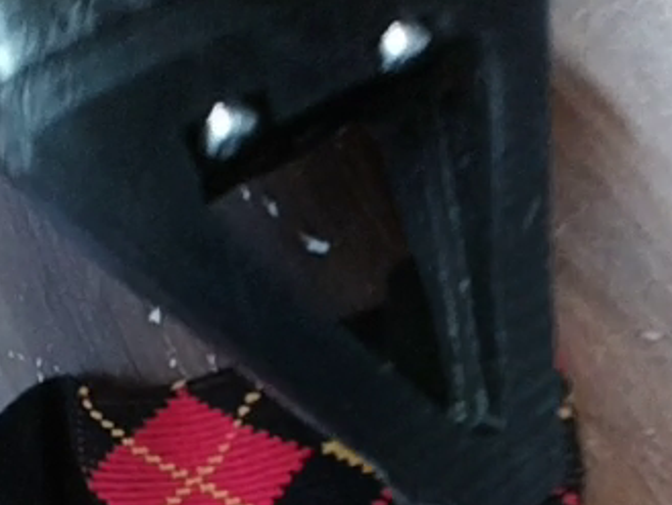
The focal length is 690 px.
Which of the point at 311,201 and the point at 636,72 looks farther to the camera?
the point at 311,201

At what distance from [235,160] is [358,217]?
0.06 m

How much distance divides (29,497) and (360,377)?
115mm

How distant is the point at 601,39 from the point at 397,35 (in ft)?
0.19

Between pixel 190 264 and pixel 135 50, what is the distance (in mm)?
21

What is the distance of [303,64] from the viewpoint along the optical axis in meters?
0.07

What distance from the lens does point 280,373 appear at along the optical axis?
7.3 cm

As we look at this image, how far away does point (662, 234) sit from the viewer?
0.10 m

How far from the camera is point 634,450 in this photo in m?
0.10

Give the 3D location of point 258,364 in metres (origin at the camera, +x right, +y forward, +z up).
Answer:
(-0.008, 0.072, -0.012)

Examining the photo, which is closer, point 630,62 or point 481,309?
point 481,309

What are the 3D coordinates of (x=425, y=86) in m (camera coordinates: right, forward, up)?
(0.011, 0.084, 0.021)

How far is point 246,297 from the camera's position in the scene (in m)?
0.07

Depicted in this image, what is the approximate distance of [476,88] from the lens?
0.08m

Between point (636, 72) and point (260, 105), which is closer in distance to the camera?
point (260, 105)

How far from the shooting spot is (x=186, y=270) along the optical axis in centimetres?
6.6

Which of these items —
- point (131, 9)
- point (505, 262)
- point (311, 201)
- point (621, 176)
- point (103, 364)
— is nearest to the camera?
point (131, 9)

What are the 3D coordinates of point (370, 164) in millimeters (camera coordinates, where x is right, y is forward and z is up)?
(6, 132, 17)

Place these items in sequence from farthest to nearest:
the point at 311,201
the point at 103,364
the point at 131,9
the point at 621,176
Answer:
1. the point at 103,364
2. the point at 311,201
3. the point at 621,176
4. the point at 131,9

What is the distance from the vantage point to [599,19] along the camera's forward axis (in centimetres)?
11.3

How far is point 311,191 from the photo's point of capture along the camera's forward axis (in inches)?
5.46

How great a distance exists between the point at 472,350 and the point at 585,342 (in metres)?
0.03

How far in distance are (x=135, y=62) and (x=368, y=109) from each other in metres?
0.03
